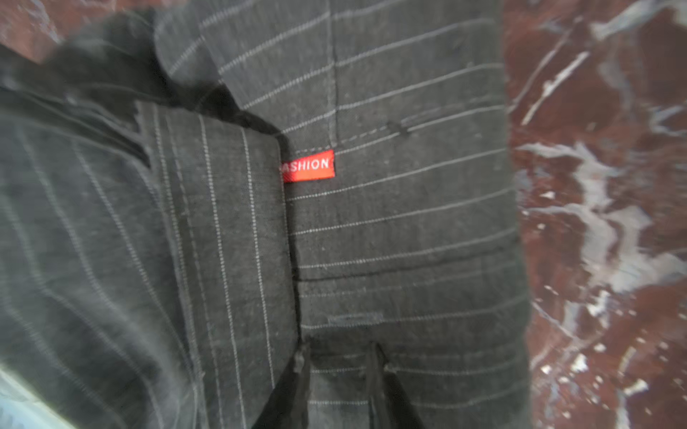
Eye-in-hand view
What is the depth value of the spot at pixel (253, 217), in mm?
Approximately 82 millimetres.
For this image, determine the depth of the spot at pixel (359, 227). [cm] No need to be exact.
Approximately 8 centimetres.
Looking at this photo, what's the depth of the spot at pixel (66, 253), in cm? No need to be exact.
Approximately 7 centimetres.
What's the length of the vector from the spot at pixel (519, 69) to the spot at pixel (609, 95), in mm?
Approximately 37 millimetres.
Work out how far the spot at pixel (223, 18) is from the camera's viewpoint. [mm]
Approximately 74 millimetres.
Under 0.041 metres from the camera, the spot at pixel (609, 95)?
No.
